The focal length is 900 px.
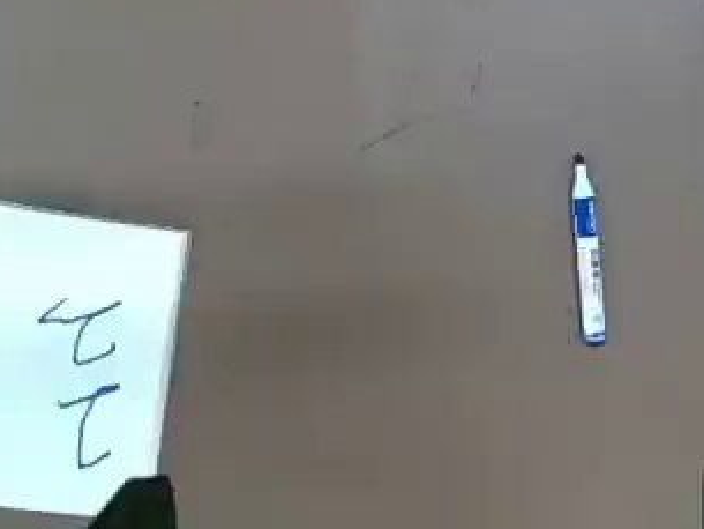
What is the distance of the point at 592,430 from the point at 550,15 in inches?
11.83

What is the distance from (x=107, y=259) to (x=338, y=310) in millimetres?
162

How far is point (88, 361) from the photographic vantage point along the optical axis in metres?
0.668

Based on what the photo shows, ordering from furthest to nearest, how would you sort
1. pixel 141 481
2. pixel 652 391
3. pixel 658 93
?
pixel 652 391
pixel 658 93
pixel 141 481

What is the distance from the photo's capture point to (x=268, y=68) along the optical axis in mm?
621

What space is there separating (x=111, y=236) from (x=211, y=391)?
130mm

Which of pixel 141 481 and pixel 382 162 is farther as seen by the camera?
pixel 382 162

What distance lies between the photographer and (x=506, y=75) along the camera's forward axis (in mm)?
603

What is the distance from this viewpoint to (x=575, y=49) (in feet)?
1.949

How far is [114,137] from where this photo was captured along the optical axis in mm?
643

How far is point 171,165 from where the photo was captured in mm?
642

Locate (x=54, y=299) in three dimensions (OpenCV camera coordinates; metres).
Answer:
(-0.202, 0.021, 0.661)

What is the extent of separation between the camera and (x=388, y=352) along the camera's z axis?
0.653 meters

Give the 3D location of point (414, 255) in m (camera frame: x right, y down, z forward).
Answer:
(0.045, -0.007, 0.637)

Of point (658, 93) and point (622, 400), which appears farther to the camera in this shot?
point (622, 400)

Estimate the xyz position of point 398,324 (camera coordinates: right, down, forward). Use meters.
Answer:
(0.034, 0.042, 0.648)

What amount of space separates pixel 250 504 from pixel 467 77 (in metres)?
0.345

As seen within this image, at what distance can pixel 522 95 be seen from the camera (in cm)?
60.5

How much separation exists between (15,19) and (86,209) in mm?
137

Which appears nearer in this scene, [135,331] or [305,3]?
[305,3]

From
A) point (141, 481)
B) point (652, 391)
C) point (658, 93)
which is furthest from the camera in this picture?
point (652, 391)

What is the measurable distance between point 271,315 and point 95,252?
0.415ft

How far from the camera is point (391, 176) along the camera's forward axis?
0.627 m
